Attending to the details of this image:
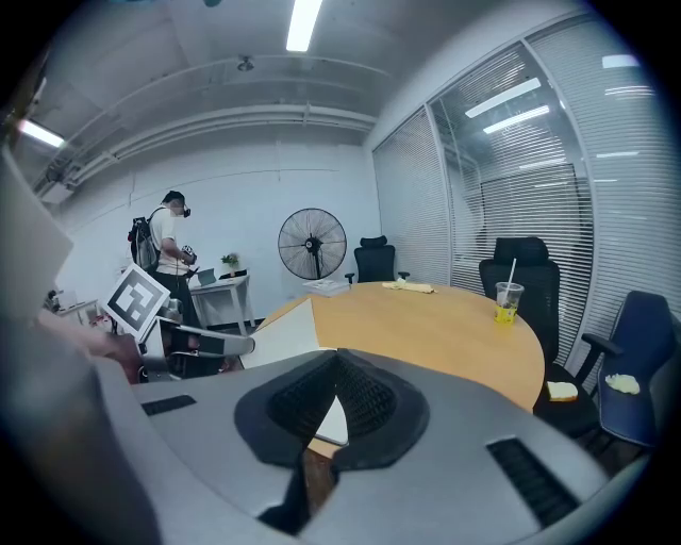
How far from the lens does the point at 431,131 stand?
3.613 ft

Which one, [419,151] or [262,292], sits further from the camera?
[262,292]

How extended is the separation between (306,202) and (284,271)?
3.263 feet

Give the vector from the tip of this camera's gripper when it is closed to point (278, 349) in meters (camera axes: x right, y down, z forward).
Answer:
(-0.078, 0.061, 0.096)

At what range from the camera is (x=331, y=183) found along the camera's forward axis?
214.9 centimetres

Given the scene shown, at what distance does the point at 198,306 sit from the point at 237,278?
87.7cm

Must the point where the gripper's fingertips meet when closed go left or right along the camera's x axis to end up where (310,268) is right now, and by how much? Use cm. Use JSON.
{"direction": "left", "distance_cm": 32.7}

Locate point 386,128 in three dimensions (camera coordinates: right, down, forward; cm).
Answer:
(60.8, -179.5, 162.0)

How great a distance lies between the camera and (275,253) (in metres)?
2.044

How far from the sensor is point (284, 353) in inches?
7.89

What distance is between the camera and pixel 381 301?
0.706 m

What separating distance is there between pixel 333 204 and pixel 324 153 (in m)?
0.826

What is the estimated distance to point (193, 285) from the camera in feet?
5.538

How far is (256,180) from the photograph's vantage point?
73.13 inches

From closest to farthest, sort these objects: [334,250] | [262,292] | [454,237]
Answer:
[454,237]
[334,250]
[262,292]

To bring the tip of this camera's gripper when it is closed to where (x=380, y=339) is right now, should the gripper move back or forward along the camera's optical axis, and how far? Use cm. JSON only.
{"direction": "forward", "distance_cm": 32.0}

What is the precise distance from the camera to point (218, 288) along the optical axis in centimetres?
138.2

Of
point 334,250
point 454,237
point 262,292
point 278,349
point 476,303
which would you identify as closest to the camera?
point 278,349

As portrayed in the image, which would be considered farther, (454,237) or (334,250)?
(334,250)

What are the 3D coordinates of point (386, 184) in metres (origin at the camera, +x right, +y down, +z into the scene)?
(0.621, -1.096, 1.911)

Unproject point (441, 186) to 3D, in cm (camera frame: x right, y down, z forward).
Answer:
(90.2, -72.5, 119.2)

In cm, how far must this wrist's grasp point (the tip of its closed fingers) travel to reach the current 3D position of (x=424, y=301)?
67.2

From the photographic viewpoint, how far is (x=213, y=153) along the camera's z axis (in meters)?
1.595

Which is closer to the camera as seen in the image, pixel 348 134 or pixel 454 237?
pixel 454 237

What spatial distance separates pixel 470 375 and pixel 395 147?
7.217 ft

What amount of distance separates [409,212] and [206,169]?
267.0 centimetres

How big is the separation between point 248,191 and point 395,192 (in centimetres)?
188.6
